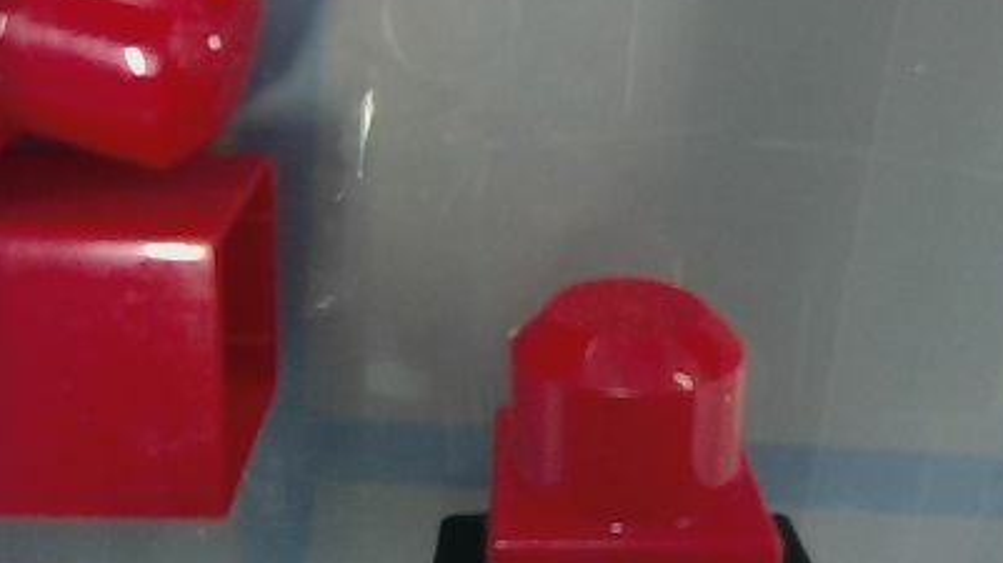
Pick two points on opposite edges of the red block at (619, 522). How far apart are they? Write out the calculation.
Actual size ≈ 3.0 cm
Endpoints: (491, 522), (771, 522)
Apparent size = 771 - 491 = 280 px
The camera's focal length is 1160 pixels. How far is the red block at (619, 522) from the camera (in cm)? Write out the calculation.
Distance from the camera = focal length × actual size / apparent size = 1160 × 3.0 / 280 = 12.4 cm
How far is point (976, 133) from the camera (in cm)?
15.3
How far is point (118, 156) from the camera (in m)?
0.12
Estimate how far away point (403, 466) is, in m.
0.16
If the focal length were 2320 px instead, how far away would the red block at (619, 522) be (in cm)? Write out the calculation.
Distance from the camera = focal length × actual size / apparent size = 2320 × 3.0 / 280 = 24.9 cm
